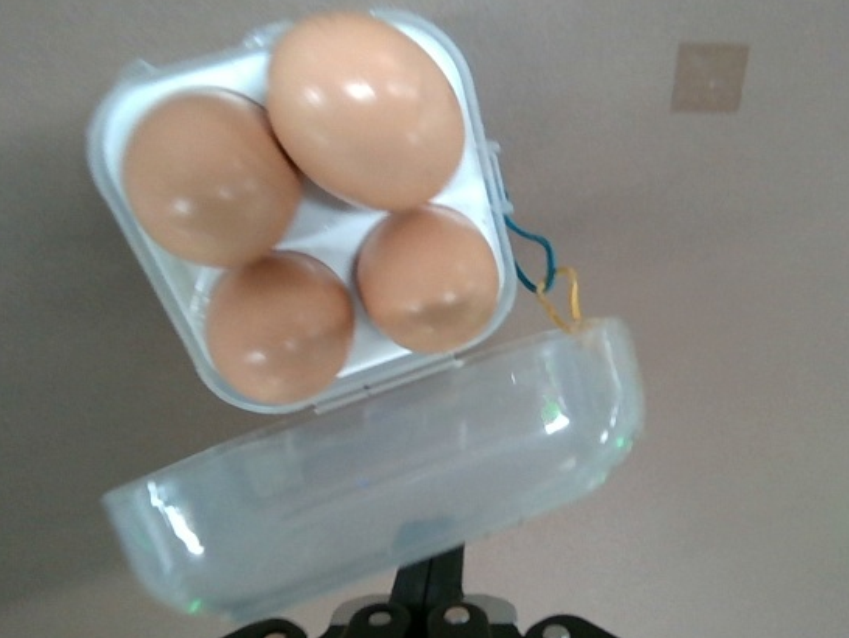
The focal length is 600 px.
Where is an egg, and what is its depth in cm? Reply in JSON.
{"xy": [363, 105], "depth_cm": 14.1}
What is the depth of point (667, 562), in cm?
33.0
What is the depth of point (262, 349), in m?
0.160
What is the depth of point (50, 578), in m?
0.232
